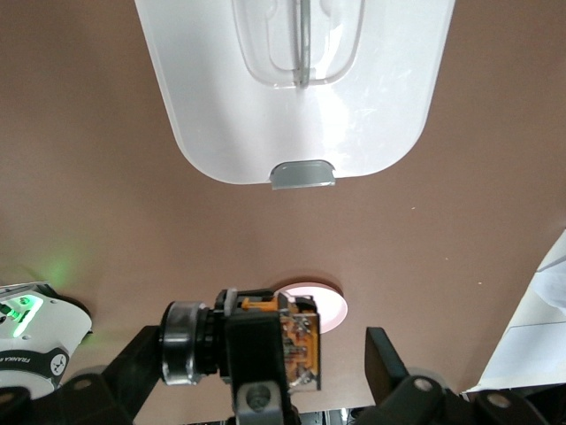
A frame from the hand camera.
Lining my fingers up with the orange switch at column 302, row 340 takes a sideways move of 18 millimetres right.
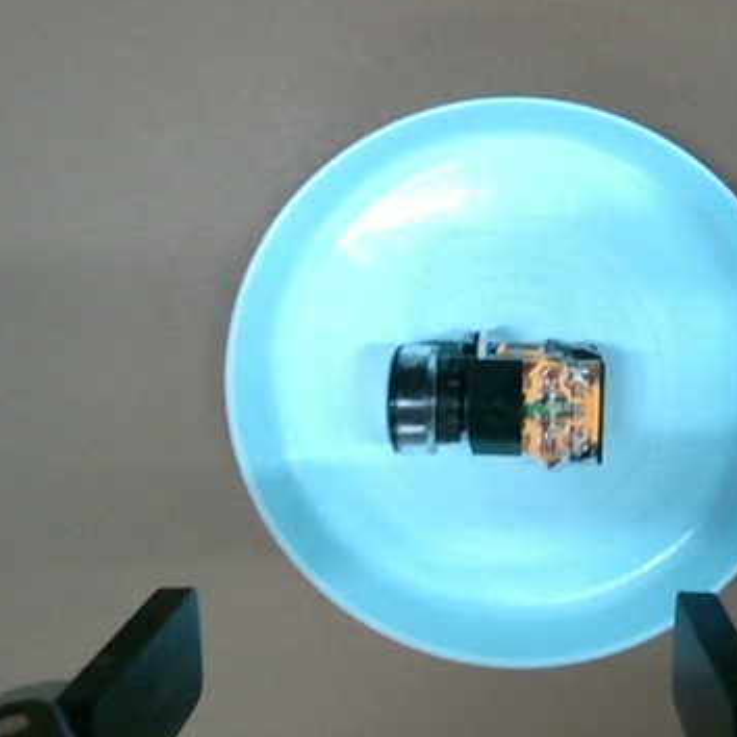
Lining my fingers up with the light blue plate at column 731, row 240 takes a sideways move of 86 millimetres right.
